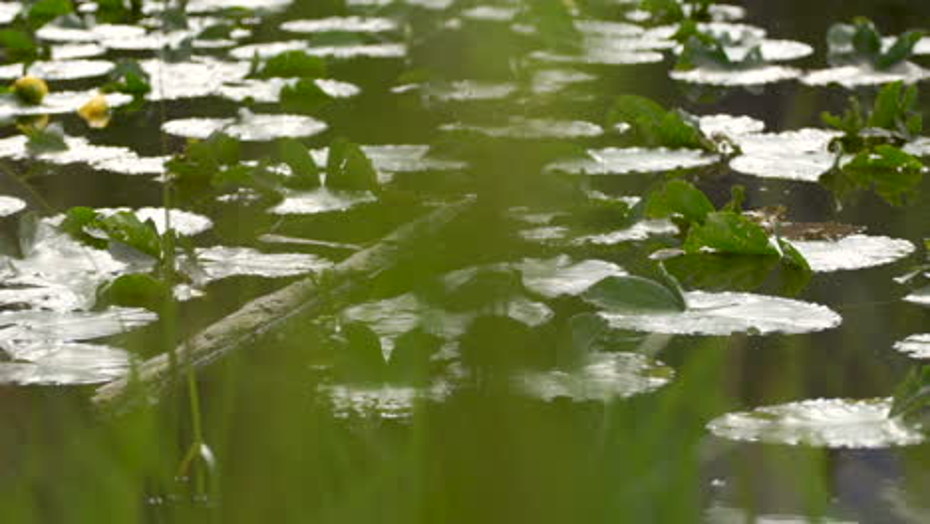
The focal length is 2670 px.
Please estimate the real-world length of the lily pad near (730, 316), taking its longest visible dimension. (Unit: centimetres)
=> It's about 28.1 centimetres long.
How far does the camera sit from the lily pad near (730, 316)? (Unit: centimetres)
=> Around 316.8 centimetres.
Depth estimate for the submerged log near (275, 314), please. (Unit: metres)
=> 3.143 metres, roughly.
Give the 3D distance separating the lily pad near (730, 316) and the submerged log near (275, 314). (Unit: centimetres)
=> 53.9 centimetres
